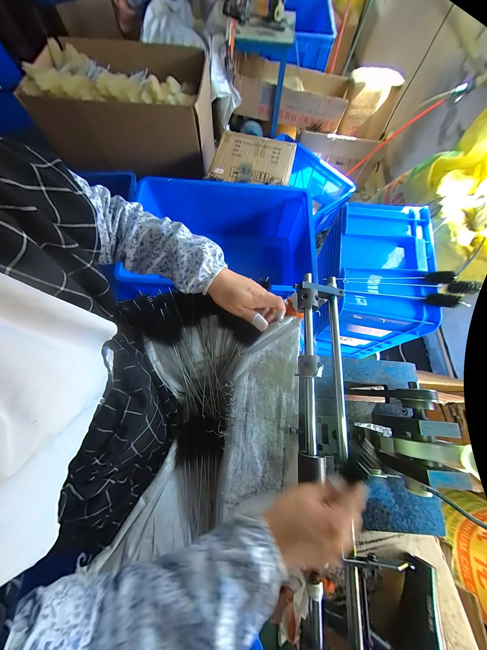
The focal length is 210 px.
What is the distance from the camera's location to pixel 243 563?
19.7cm

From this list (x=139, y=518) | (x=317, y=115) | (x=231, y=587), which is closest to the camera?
(x=231, y=587)

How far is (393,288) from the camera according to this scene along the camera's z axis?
1.817 feet

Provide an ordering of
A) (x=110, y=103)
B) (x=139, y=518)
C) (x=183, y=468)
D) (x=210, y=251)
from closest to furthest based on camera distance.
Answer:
1. (x=210, y=251)
2. (x=139, y=518)
3. (x=183, y=468)
4. (x=110, y=103)

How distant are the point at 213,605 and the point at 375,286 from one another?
64.3 centimetres

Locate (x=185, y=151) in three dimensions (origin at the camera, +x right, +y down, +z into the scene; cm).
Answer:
(-24.0, -71.8, 85.3)

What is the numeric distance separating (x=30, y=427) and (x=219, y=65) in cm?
161.6

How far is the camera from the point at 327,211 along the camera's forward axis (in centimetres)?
114.7

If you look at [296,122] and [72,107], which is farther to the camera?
[296,122]

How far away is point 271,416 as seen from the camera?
415mm

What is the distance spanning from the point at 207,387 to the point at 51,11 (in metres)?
2.826

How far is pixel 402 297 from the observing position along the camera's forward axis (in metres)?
0.545

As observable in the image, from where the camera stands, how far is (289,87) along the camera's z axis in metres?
1.273

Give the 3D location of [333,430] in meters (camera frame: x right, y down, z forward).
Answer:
(0.172, 0.202, 0.392)

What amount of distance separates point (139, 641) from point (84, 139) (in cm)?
125.8

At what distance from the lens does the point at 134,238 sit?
29.2cm

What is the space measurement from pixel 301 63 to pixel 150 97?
166.6cm

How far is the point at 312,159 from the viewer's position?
132.2 centimetres

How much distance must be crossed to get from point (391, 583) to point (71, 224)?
829 millimetres

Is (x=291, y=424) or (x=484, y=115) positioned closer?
(x=291, y=424)

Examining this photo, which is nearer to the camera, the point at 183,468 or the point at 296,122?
the point at 183,468

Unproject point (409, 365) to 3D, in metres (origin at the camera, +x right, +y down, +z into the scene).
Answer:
(0.376, 0.091, 0.466)

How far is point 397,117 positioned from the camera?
58.40 inches
